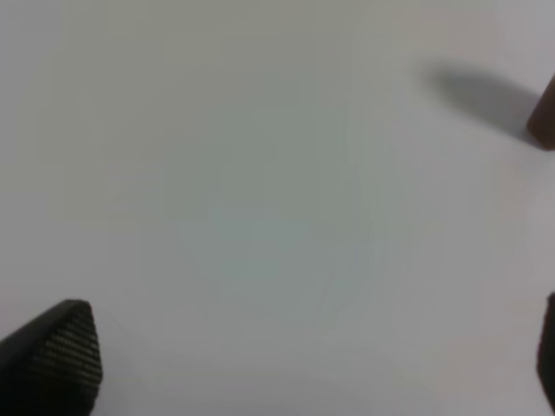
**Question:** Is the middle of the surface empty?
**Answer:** Yes, nothing is sitting in the middle of the surface.

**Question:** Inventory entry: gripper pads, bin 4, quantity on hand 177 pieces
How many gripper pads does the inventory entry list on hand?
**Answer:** 177 pieces

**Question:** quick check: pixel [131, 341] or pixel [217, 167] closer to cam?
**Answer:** Pixel [131, 341].

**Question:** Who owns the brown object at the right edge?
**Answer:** Can't tell from the photo.

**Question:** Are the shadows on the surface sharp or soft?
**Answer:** The shadow on the surface is soft and blurry at its edges.

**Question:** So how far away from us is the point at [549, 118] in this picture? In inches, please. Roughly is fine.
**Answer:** 16 inches.

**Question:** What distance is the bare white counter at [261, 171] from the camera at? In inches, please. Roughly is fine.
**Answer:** 16 inches.

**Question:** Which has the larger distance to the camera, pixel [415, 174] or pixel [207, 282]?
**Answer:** Pixel [415, 174].

